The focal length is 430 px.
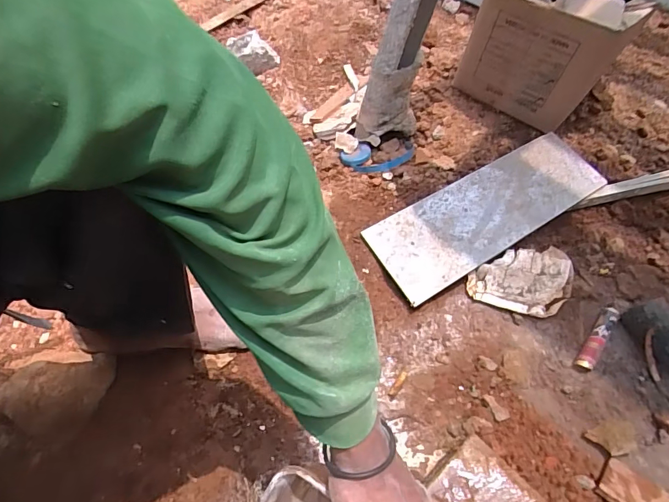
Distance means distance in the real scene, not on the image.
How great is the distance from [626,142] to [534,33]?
314 millimetres

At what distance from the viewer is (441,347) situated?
25.23 inches

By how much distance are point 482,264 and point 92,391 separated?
0.58 m

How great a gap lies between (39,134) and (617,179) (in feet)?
2.93

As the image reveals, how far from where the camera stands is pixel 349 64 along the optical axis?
2.960 feet

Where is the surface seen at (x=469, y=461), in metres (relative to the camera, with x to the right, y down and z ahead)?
(0.152, 0.237, 0.489)

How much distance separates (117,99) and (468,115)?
2.724 ft

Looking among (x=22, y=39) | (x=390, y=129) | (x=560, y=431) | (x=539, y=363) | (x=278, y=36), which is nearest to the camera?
(x=22, y=39)

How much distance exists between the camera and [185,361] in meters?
0.57

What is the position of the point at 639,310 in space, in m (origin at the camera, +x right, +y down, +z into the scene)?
(0.443, 0.087, 0.632)

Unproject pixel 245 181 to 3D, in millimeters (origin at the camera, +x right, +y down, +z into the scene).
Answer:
(-38, -30, 185)

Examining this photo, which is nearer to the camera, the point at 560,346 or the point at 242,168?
the point at 242,168

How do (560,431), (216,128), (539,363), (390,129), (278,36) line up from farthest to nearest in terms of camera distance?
(278,36)
(390,129)
(539,363)
(560,431)
(216,128)

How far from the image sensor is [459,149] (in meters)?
0.83

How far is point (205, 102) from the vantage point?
168 millimetres

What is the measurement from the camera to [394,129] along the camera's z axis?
2.533ft

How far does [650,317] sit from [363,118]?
0.53 metres

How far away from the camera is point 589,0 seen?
28.14 inches

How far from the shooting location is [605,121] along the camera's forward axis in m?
0.87

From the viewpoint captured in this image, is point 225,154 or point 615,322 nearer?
point 225,154

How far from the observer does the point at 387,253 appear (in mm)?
695

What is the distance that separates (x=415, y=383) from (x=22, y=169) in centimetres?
56.0

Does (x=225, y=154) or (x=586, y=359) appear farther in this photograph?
(x=586, y=359)
